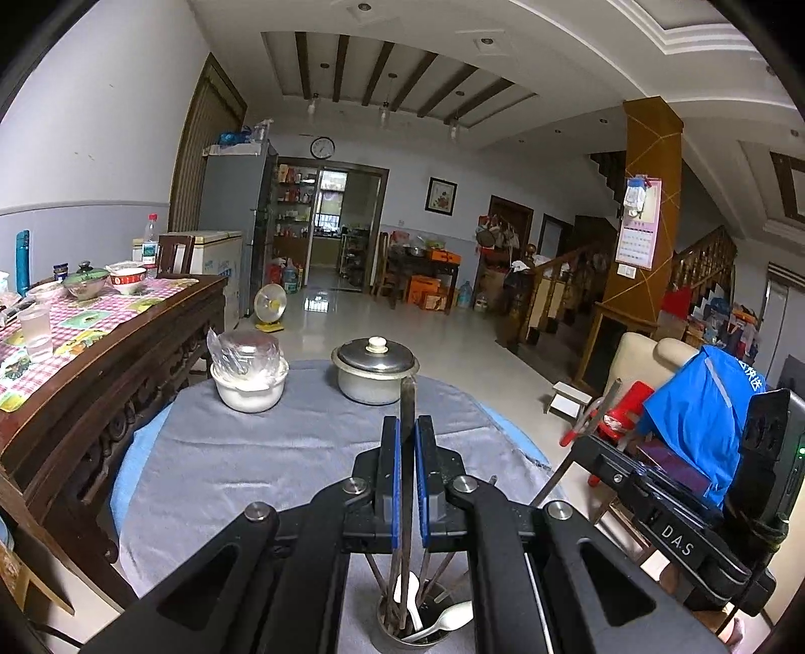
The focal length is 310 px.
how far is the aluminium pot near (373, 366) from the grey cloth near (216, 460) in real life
0.405m.
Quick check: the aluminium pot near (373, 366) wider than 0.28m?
No.
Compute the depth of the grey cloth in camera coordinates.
0.459m.
